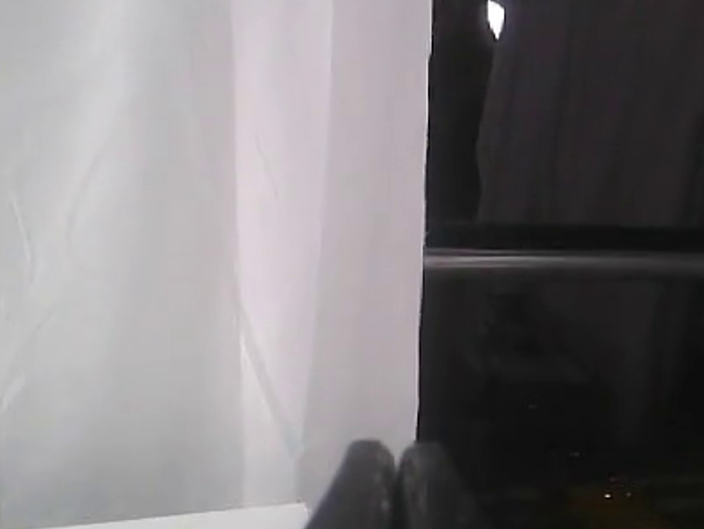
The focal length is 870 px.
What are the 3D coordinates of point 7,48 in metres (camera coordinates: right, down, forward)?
(-0.312, -0.196, 0.819)

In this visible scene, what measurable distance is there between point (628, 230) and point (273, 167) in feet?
3.867

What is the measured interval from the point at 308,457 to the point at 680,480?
65.73 inches

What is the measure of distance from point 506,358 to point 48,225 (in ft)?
4.667

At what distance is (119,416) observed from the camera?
940 mm

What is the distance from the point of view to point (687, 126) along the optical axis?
1855 mm

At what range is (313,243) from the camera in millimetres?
948

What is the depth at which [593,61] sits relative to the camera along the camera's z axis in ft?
5.750

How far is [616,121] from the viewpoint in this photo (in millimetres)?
1804

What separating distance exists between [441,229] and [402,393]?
75.6 cm

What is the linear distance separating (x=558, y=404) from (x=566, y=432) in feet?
0.305

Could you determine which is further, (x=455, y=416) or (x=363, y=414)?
(x=455, y=416)

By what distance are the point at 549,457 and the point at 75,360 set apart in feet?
5.216

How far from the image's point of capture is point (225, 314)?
3.098ft

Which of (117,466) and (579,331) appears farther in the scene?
(579,331)

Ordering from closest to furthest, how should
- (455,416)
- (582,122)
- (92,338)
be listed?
(92,338)
(582,122)
(455,416)

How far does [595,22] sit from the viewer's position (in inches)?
68.17

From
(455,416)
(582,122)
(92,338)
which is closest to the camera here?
(92,338)

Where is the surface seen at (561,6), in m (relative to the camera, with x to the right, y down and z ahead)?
(0.410, -0.505, 1.701)

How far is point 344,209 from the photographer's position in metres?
0.946

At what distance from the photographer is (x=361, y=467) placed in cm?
10.6

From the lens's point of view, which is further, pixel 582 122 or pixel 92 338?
pixel 582 122

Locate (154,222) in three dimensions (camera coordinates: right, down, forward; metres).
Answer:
(-0.200, -0.043, 0.897)
